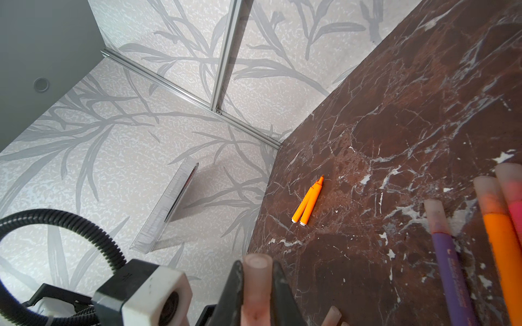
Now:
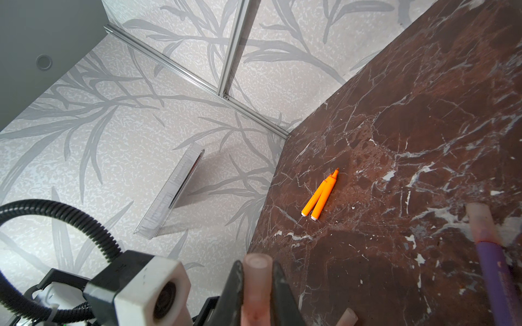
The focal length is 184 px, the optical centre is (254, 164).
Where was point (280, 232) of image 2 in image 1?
[273, 240]
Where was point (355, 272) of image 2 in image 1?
[338, 272]
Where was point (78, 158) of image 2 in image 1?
[75, 176]
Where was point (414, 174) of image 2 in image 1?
[385, 177]
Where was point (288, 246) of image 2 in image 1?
[281, 253]
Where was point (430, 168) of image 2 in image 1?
[397, 171]
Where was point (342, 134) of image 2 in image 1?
[326, 142]
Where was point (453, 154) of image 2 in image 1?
[415, 157]
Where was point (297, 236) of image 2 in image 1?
[288, 242]
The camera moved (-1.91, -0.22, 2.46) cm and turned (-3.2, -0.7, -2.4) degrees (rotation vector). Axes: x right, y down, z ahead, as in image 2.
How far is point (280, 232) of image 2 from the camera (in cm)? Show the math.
In image 1: (273, 240)
Lens distortion: small
Corrected for the turn = (273, 240) rotated by (3.2, 0.7, 2.4) degrees = (272, 229)
Shift in x = 272 - 280 = -8 px, too small to triangulate
Depth by eye: about 54.9 cm
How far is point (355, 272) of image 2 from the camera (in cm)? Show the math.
In image 1: (338, 272)
Lens distortion: small, but non-square pixels can throw off triangulation
Depth by eye: about 27.7 cm
